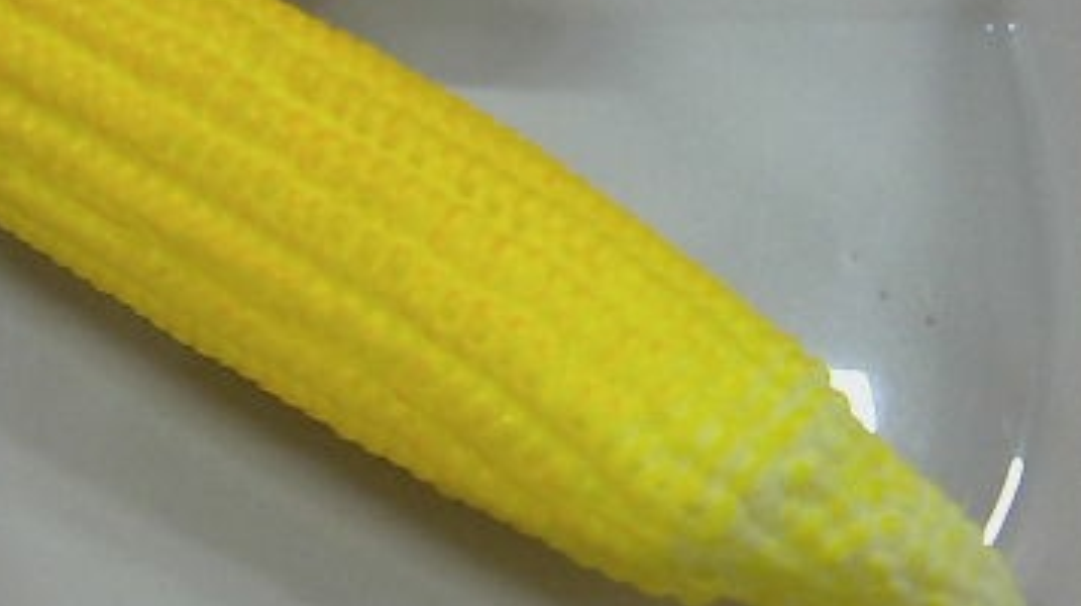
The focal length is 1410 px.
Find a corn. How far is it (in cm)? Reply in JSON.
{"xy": [222, 159], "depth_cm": 18.4}
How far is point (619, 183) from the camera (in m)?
0.23
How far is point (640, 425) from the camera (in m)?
0.16
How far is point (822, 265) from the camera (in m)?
0.22
